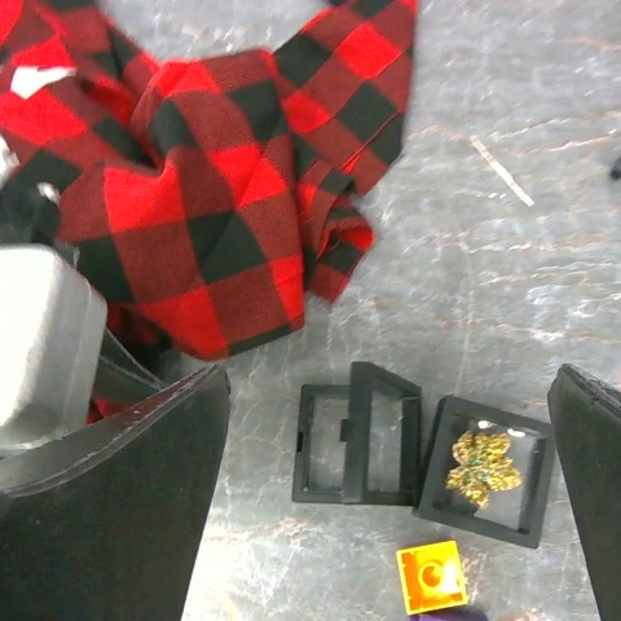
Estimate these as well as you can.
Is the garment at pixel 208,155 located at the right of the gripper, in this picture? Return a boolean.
False
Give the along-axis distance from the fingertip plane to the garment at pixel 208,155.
Estimated 0.192 meters.
